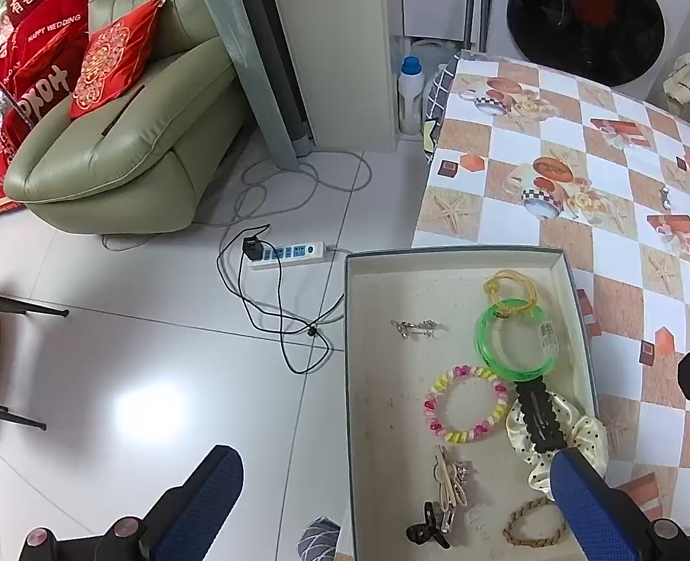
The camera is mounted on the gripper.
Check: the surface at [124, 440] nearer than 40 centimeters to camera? No
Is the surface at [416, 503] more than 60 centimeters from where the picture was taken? No
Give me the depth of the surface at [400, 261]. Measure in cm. ~34.2 centimeters
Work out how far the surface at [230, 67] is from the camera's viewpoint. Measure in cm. ~82.3 centimeters
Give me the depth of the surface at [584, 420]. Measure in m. ~0.235 meters
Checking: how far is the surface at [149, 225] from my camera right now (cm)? ~96.8 centimeters
